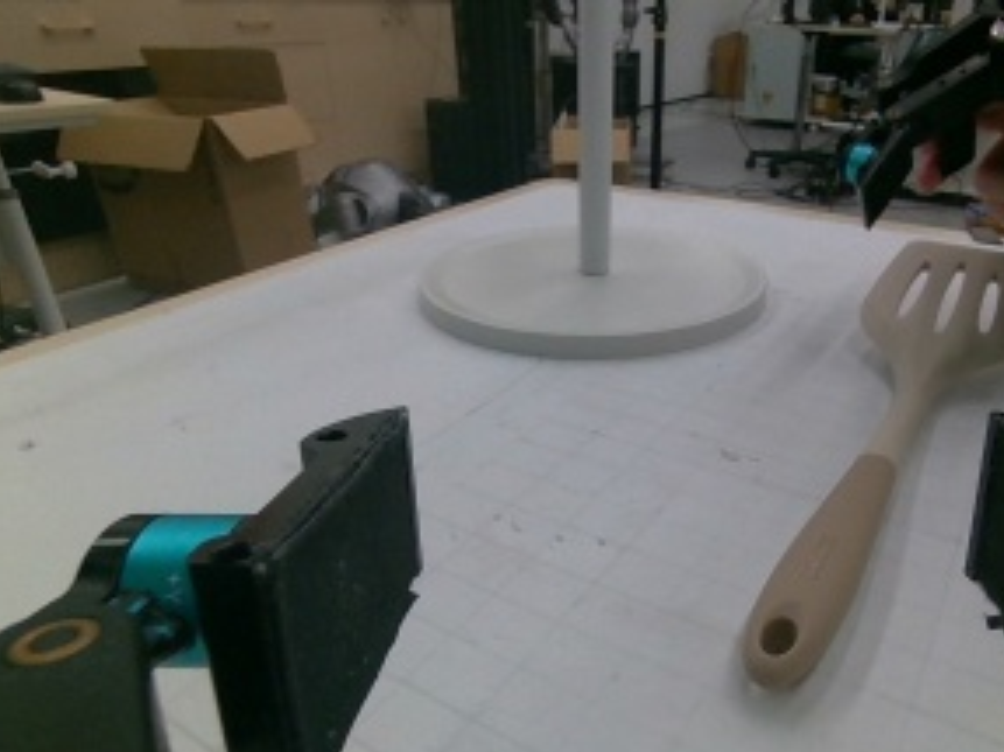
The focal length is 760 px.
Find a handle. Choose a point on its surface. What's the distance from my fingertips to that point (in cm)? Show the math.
Where the fingertips would meet: at (684, 470), depth ≈ 11.4 cm
Handle: at (806, 596), depth ≈ 20.7 cm
Forward = object depth − fingertip depth = 20.7 − 11.4 = 9.3 cm
Right of the fingertips ≈ 4.1 cm
Down from the fingertips ≈ 4.1 cm
Distance = √(forward² + right² + down²) = √(9.3² + 4.1² + 4.1²) = 11.0 cm
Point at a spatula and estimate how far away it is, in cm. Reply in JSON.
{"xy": [949, 302], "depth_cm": 39.5}
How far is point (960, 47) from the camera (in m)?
0.32
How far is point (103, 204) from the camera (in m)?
2.16
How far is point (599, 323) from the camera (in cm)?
39.1
